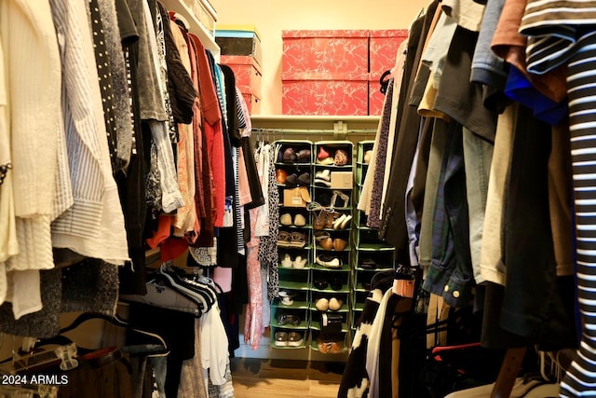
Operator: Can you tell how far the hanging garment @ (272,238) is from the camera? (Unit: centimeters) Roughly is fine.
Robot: approximately 243 centimeters
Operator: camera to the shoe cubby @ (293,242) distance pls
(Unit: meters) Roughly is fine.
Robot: approximately 2.49 meters
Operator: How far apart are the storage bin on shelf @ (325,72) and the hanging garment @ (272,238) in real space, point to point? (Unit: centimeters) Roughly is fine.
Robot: approximately 100 centimeters
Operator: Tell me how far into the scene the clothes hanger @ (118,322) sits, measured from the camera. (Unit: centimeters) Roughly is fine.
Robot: approximately 145 centimeters
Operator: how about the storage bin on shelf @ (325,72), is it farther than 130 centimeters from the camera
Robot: yes
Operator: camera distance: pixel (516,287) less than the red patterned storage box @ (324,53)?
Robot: yes
